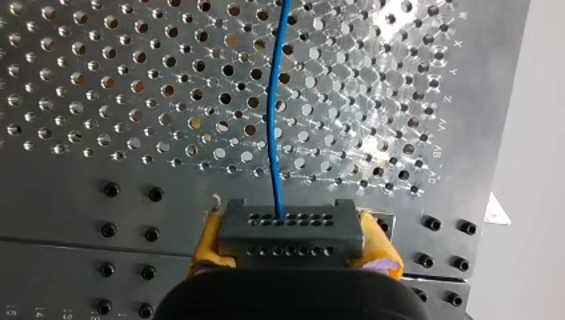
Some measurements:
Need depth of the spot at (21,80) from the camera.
272 mm.
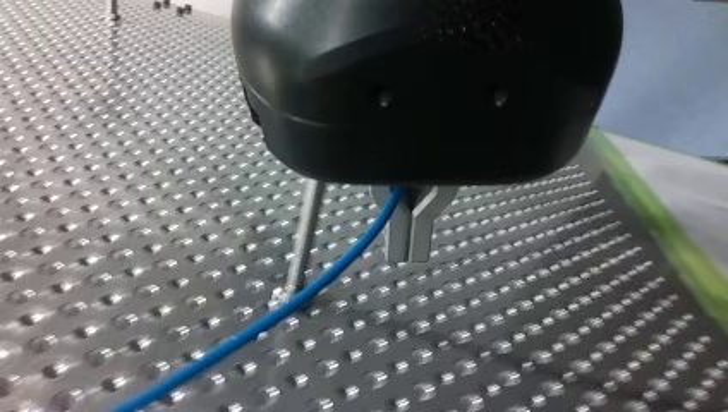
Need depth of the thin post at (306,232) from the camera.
220 mm.
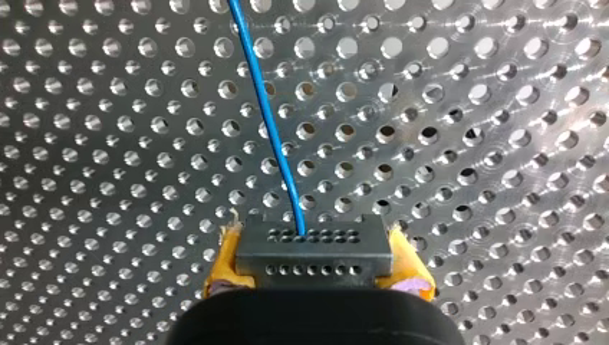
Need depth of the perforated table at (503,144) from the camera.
203 mm.
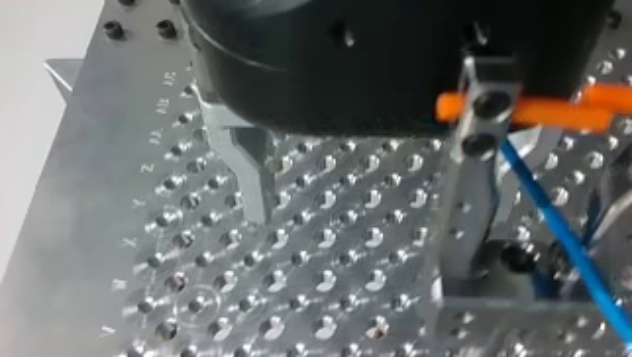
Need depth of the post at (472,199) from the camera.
79 mm.
